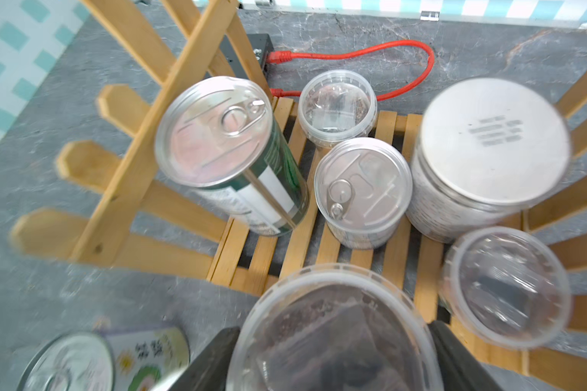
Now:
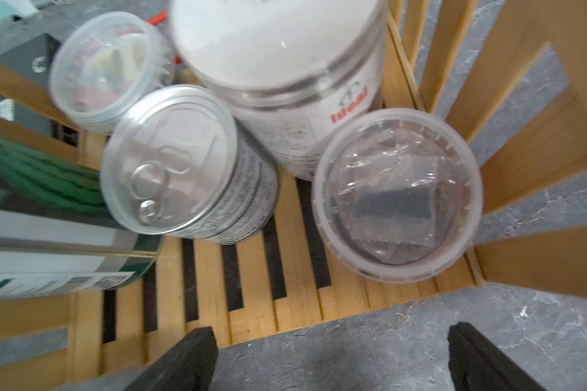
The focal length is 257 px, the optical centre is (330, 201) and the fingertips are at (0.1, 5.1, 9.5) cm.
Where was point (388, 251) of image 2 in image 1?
[487, 318]
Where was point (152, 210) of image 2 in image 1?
[338, 211]
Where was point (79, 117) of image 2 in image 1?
[311, 129]
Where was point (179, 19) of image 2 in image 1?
[427, 127]
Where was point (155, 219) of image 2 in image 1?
[338, 218]
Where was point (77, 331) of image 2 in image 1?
[223, 248]
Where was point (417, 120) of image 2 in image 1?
[538, 247]
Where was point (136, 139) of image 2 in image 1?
[342, 161]
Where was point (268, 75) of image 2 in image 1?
[472, 190]
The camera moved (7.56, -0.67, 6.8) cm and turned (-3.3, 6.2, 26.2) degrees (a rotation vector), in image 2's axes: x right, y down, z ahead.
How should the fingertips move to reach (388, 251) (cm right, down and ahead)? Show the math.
Match in image 1: (487, 318)
Lens distortion: small
Corrected for the turn = (487, 318) rotated by (3.3, -6.2, -26.2) degrees = (478, 226)
Shift in x = 478 - 388 = 90 px
Pixels from centre = 478 - 330 = 148 px
Depth = (focal length · move right - pixels from centre · move ahead) / shift = (257 · 7.56 - 148 · 6.8) / 90 = (1942.92 - 1006.4) / 90 = 936.52 / 90 = 10.4 cm
Right of the camera = (x - centre x) · depth / focal length = (388 - 330) · 10.4 / 257 = 2.3 cm
Down from the camera = (y - centre y) · depth / focal length = (251 - 201) · 10.4 / 257 = 2.0 cm
From the fingertips = (right, down, depth) - fingertips = (2.3, 2.0, 10.4) - (0.1, 5.1, 9.5) = (2.2, -3.1, 0.9) cm
Would the fingertips close on that exact spot? no
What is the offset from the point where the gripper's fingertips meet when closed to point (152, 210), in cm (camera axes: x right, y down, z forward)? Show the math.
Match in image 1: (338, 211)
Lens distortion: small
Corrected for the turn = (338, 211) rotated by (3.3, -6.2, -26.2) degrees = (311, 198)
Shift in x = 311 - 152 = 159 px
Pixels from centre = 311 - 330 = -19 px
Depth = (focal length · move right - pixels from centre · move ahead) / shift = (257 · 7.56 - (-19) · 6.8) / 159 = (1942.92 - (-129.2)) / 159 = 2072.12 / 159 = 13.0 cm
Right of the camera = (x - centre x) · depth / focal length = (152 - 330) · 13.0 / 257 = -9.0 cm
Down from the camera = (y - centre y) · depth / focal length = (210 - 201) · 13.0 / 257 = 0.5 cm
From the fingertips = (right, down, depth) - fingertips = (-9.0, 0.5, 13.0) - (0.1, 5.1, 9.5) = (-9.1, -4.6, 3.5) cm
Would the fingertips close on that exact spot? no
